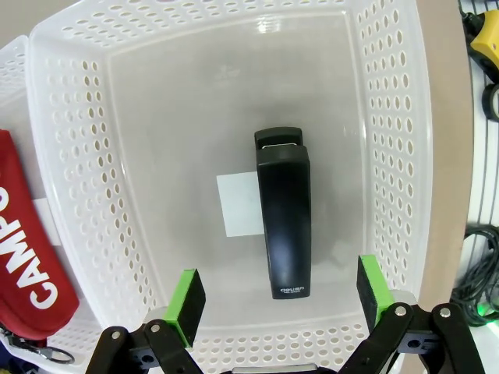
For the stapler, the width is 1.1 inches.
